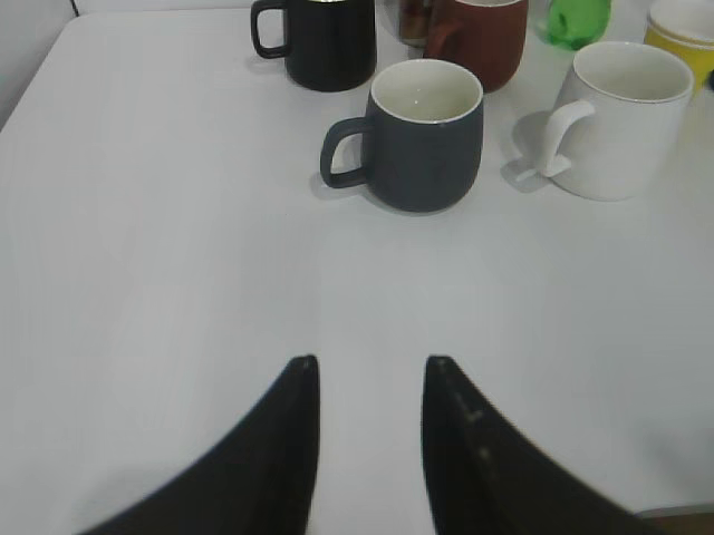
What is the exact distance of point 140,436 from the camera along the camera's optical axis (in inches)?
11.56

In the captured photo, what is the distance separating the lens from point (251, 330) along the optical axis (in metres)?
0.338

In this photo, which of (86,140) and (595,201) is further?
(86,140)

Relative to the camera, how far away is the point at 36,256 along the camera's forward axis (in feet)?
1.249

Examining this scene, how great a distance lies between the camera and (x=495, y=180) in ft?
1.413

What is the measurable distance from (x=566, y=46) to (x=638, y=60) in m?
0.173

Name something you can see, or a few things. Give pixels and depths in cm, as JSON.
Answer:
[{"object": "reddish-brown mug", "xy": [483, 39], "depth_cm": 47.4}, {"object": "black cup", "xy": [426, 134], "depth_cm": 35.4}, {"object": "smaller glossy black mug", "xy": [329, 44], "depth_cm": 48.7}, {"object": "white mug", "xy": [620, 117], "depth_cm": 36.8}]

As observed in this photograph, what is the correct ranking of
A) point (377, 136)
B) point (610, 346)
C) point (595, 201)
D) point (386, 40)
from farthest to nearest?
point (386, 40) → point (595, 201) → point (377, 136) → point (610, 346)

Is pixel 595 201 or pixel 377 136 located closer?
pixel 377 136

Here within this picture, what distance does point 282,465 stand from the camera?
7.8cm

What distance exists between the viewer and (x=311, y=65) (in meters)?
0.503

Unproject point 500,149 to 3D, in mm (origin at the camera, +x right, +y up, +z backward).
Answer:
(119, 82, -457)

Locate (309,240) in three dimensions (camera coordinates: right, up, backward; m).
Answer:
(-0.034, 0.006, -0.388)

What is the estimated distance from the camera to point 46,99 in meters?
0.513

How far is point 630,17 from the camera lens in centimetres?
61.9

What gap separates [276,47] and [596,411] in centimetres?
41.2

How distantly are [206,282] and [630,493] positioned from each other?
0.269 metres

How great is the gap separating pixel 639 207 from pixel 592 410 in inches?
7.04
